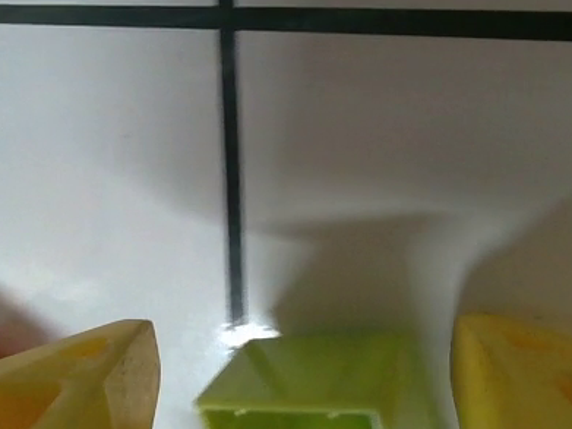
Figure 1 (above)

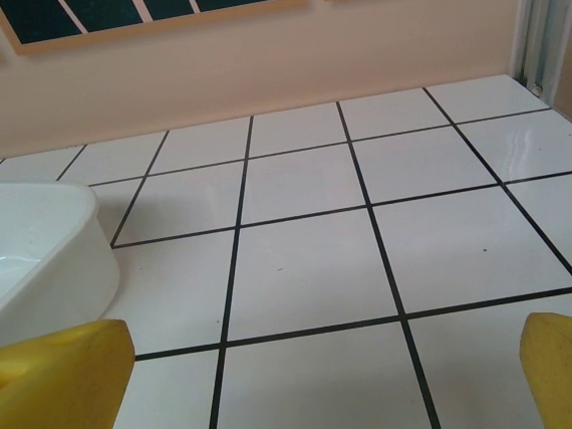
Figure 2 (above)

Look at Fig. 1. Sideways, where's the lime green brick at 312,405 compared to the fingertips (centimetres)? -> 0.1 centimetres to the right
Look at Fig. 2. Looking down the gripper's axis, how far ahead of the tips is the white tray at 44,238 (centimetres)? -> 17.2 centimetres
